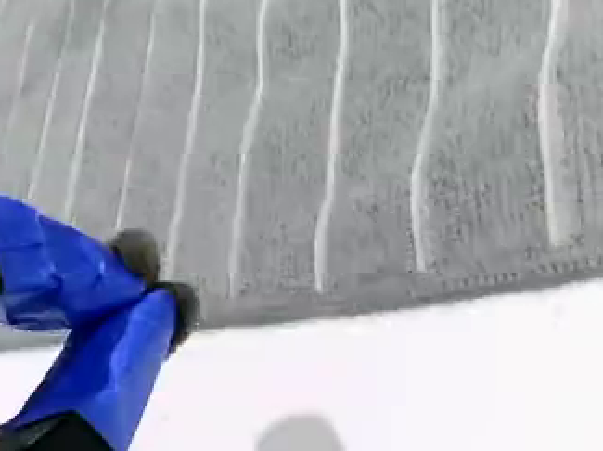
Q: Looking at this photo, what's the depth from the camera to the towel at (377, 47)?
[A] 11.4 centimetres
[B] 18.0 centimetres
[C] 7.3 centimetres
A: B
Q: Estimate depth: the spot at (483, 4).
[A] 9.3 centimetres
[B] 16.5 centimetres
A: B
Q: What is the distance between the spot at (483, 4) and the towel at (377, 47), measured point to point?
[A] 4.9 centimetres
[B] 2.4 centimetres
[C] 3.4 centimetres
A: B
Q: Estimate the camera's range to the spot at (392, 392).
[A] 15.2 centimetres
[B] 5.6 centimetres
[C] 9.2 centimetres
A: A
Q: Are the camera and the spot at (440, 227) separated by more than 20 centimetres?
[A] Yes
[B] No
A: B
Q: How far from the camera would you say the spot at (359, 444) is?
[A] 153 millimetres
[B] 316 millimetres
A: A
